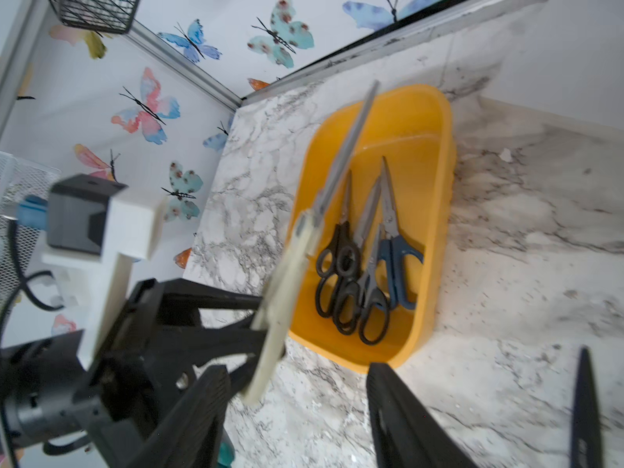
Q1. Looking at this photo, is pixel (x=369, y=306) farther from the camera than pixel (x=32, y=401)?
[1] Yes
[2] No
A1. 1

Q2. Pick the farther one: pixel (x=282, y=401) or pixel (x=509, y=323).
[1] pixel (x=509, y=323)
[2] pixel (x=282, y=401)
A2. 2

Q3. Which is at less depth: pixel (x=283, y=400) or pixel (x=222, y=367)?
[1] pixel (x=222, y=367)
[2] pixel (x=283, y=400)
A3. 1

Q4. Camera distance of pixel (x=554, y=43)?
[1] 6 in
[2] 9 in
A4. 2

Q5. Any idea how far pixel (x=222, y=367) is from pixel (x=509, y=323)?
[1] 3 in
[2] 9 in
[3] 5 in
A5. 2

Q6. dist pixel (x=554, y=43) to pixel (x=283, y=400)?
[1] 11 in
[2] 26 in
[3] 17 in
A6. 3

